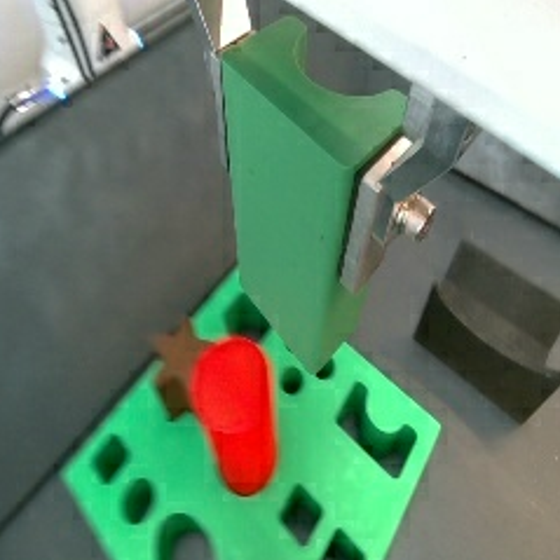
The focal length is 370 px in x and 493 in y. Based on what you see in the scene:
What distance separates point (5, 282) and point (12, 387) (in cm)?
7.3

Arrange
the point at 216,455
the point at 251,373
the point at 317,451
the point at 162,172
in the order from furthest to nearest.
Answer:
the point at 162,172
the point at 317,451
the point at 216,455
the point at 251,373

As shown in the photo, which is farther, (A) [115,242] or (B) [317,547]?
(A) [115,242]

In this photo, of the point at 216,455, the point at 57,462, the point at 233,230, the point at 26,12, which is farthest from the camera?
the point at 26,12

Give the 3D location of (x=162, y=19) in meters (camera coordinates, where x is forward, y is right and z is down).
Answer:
(0.855, -0.277, -0.462)

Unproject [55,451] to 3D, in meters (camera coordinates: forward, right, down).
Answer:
(0.349, -0.219, 0.125)

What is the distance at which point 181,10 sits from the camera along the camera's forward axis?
34.49 inches

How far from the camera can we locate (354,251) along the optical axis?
0.128 m

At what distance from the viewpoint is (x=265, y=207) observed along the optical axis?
155mm

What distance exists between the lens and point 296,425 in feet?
1.043

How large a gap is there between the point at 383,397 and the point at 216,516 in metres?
0.160

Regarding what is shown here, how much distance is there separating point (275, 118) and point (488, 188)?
48.9cm

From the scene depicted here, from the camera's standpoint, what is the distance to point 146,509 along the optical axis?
324 mm

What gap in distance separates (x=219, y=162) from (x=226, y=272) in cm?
10.2

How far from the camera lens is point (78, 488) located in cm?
29.7

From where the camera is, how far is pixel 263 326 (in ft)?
1.377

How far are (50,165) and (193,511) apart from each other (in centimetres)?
27.8

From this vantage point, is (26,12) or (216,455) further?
(26,12)

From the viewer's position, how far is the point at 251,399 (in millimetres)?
224

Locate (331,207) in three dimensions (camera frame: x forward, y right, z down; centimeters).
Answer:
(12.1, 1.7, -1.8)

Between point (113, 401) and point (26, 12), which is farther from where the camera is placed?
point (26, 12)

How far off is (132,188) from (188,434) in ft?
0.681

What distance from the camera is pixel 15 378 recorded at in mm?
331
